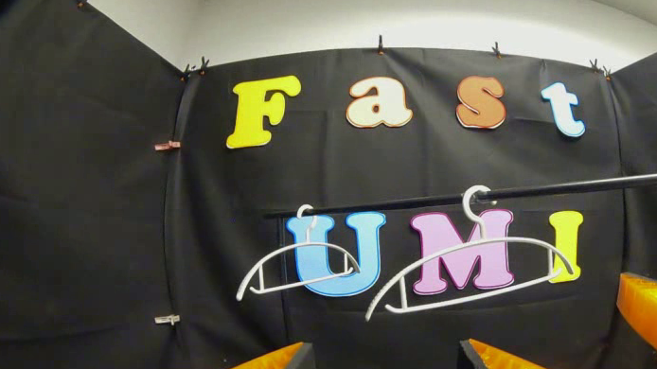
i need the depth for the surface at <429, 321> Approximately 81.5 centimetres
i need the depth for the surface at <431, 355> Approximately 79.2 centimetres
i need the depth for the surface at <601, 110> Approximately 83.7 centimetres
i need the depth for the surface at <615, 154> Approximately 79.5 centimetres
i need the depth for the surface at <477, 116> Approximately 93.3 centimetres
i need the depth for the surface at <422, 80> Approximately 101.9 centimetres
